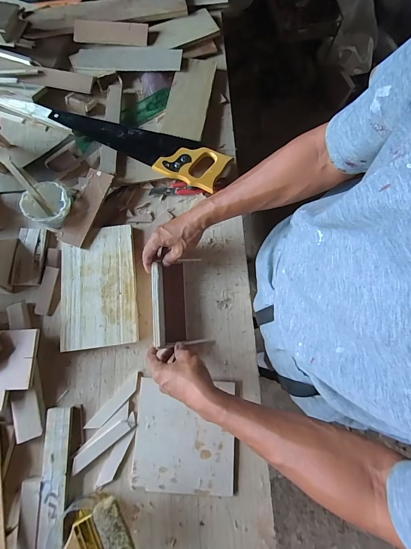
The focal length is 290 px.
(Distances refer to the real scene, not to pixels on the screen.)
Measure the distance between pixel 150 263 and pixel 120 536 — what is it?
409mm

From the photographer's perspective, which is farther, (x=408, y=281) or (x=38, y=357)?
(x=38, y=357)

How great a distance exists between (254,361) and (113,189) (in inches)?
18.18

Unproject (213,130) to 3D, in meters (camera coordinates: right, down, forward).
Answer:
(0.019, -0.340, 0.638)

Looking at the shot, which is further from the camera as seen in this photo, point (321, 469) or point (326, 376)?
point (321, 469)

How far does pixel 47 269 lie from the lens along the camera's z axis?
601mm

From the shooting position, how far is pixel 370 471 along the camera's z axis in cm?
32.4

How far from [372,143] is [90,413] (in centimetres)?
61.4

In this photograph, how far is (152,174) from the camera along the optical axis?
61.7 centimetres

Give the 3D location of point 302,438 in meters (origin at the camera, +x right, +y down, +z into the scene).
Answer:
(0.111, 0.182, 0.361)

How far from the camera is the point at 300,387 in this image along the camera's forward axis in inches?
18.14

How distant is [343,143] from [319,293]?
17.3 centimetres

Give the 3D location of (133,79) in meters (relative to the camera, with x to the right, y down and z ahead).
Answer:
(-0.178, -0.485, 0.661)

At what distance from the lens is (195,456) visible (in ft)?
1.810

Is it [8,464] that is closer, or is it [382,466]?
[382,466]

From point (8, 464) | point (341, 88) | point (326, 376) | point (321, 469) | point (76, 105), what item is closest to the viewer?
point (326, 376)

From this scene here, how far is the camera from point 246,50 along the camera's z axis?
1679 millimetres

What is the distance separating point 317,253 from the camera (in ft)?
1.123

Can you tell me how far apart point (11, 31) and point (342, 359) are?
934 mm

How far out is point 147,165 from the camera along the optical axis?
606 millimetres

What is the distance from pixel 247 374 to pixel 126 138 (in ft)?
1.794

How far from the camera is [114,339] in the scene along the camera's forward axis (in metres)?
0.571

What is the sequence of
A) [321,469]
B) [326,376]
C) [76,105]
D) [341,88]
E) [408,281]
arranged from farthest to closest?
[341,88], [76,105], [321,469], [326,376], [408,281]
